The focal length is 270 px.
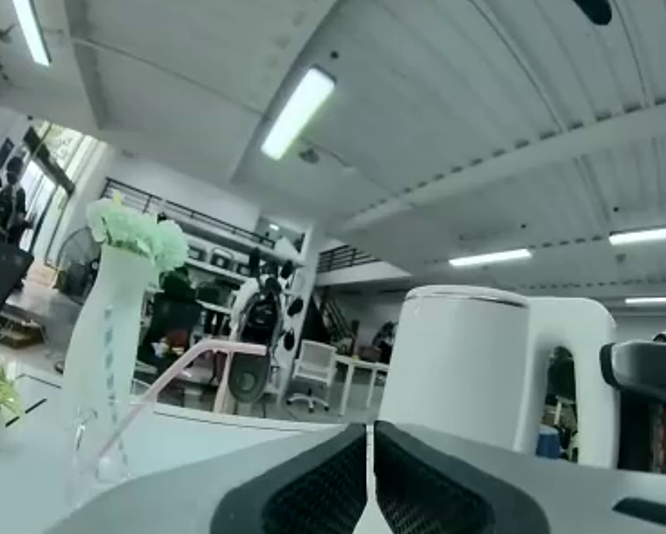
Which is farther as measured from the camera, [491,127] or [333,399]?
[333,399]

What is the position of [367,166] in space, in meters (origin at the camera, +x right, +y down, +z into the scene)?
(0.369, -1.121, 2.945)

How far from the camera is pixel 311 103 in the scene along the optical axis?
1.793m

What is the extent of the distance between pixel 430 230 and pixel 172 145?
370.5cm

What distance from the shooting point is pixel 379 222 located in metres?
3.946

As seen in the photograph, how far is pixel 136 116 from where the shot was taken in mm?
2735

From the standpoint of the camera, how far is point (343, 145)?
2.704 meters

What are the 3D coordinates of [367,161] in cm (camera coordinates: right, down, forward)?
(35.7, -114.6, 284.6)

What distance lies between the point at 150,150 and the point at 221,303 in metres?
2.270

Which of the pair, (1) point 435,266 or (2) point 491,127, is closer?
(2) point 491,127

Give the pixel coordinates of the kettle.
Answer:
[486,359]

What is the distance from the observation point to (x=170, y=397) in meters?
2.216

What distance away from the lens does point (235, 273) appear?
307.3 cm

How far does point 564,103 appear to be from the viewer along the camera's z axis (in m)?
1.440

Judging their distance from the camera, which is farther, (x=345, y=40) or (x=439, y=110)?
(x=439, y=110)

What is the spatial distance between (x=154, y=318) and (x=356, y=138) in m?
2.675

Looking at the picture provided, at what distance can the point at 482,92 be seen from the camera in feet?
5.466

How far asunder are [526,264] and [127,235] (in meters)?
4.952
